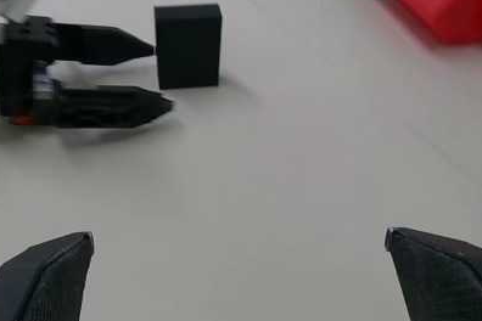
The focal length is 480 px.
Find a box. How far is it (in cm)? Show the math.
Location: (188, 45)
Endpoints: (187, 5), (190, 87)
Apparent size = sqrt((190 - 187)^2 + (87 - 5)^2) = 82 px
Actual size: about 5.6 cm
Distance = focal length * actual size / apparent size = 480 * 5.6 / 82 = 32.8 cm
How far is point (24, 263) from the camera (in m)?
0.080
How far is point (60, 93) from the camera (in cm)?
29.0
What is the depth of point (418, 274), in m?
0.090
